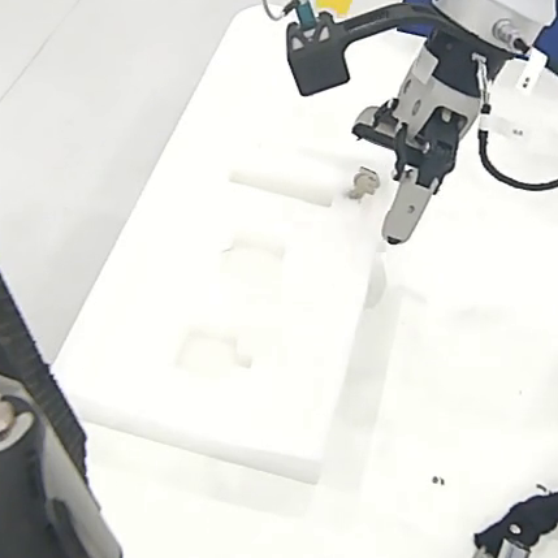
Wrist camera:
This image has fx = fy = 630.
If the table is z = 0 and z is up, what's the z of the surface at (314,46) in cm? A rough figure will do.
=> about 22 centimeters
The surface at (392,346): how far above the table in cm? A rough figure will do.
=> about 0 centimeters
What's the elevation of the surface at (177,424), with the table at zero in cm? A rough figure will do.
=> about 3 centimeters
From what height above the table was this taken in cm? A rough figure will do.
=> about 46 centimeters
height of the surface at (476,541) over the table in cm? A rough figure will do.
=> about 0 centimeters
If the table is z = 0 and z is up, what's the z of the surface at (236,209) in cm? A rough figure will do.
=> about 3 centimeters
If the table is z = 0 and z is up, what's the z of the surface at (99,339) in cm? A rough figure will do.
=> about 4 centimeters
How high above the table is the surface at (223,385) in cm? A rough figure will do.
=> about 3 centimeters
